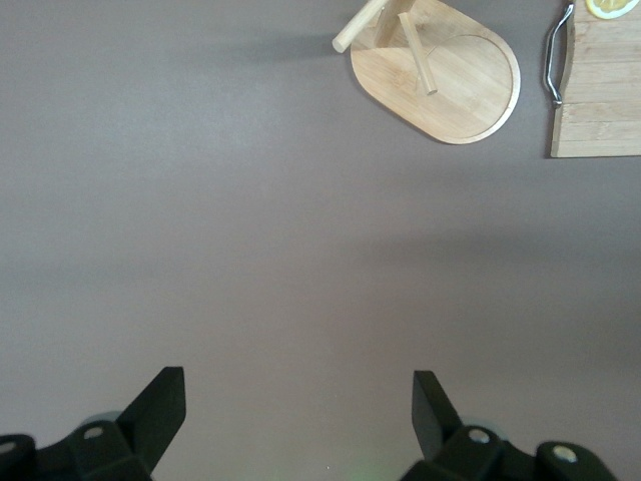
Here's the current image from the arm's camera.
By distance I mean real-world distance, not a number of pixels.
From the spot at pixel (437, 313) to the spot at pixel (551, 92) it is 32.5 cm.
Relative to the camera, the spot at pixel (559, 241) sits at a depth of 53.4 cm.
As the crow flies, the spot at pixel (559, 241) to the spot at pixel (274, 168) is 40.4 cm.
